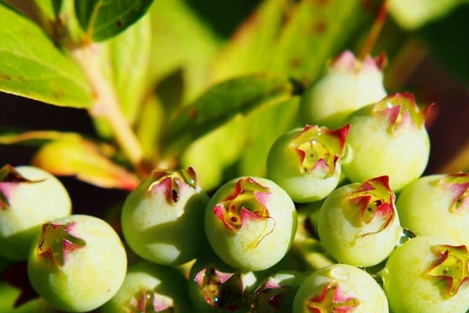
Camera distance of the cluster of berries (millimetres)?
About 102 millimetres.
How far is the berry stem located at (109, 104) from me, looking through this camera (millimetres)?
Its depth is about 126 millimetres.
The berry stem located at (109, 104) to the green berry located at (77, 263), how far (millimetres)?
They're about 29 millimetres apart.
